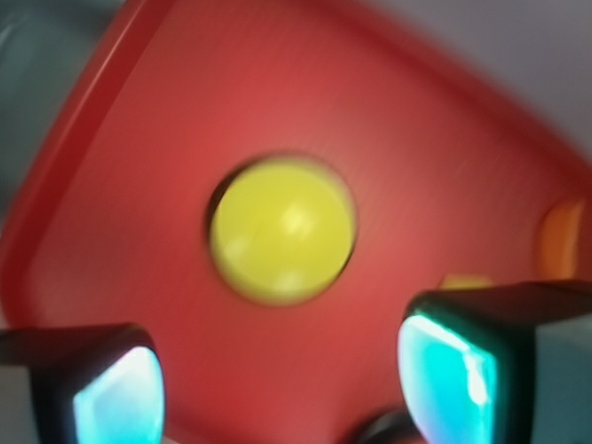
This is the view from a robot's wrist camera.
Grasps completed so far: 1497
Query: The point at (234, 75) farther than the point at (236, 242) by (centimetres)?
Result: 3.2 cm
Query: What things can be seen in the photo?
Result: A round yellow object, a red tray, small orange and yellow pieces, a dark object at the bottom, and two gripper fingers.
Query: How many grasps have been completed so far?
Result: 1497 grasps
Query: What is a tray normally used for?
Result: A tray is normally used for holding or carrying things.
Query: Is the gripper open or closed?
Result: The gripper is open, with a wide gap between its fingers.
